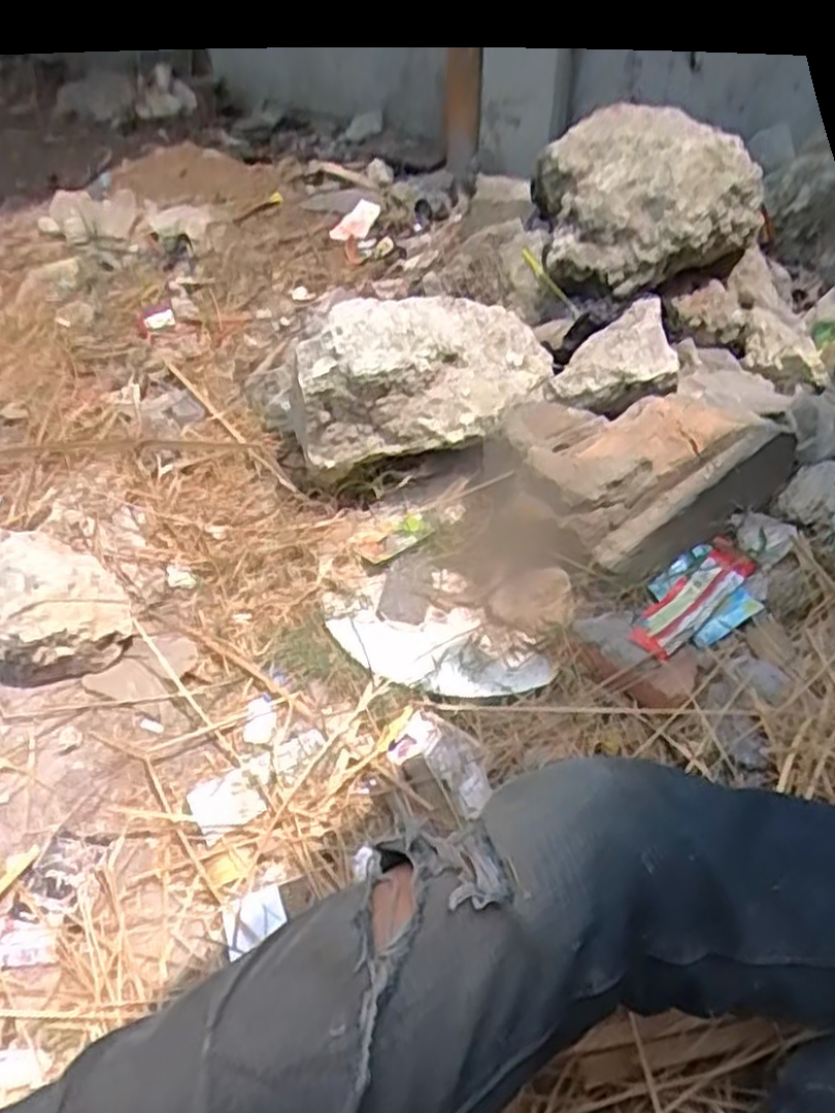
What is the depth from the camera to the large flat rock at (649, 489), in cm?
102.7
